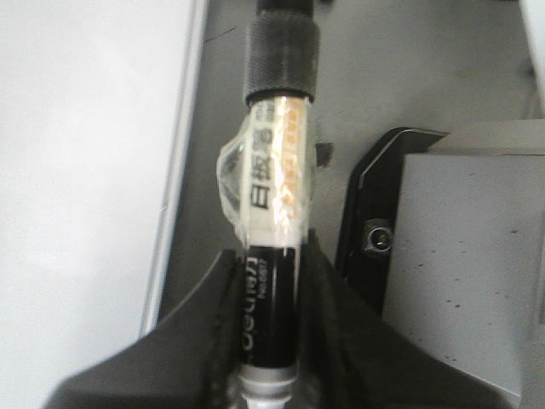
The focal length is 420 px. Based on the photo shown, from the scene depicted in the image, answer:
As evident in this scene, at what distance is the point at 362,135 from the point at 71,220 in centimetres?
82.9

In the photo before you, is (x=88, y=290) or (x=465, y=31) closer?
(x=88, y=290)

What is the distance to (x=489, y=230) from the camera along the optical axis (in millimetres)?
578

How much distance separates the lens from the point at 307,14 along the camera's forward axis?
117 mm

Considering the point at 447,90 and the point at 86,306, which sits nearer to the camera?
the point at 86,306

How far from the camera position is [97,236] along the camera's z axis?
1.096 ft

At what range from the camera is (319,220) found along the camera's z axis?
40.60 inches

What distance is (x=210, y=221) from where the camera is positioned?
41.11 inches

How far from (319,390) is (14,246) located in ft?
0.918

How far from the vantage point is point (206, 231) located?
104.4cm

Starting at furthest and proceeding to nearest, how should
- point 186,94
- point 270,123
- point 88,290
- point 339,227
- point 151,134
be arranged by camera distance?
point 339,227
point 186,94
point 151,134
point 88,290
point 270,123

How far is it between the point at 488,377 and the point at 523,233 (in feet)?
0.620

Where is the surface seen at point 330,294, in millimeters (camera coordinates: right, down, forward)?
(13, 24, 92)

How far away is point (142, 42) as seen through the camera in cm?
35.0

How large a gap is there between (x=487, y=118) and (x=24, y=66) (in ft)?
3.340

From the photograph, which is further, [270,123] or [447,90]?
[447,90]

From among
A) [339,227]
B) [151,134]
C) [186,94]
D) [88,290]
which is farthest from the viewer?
[339,227]

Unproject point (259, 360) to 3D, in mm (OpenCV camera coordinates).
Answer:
(-3, 44, 105)

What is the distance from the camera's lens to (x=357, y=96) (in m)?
1.049

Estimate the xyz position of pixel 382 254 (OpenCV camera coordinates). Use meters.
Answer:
(0.222, 0.139, 0.849)

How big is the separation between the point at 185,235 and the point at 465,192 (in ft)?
2.178

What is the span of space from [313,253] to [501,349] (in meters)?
0.527

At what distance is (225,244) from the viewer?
3.414 feet
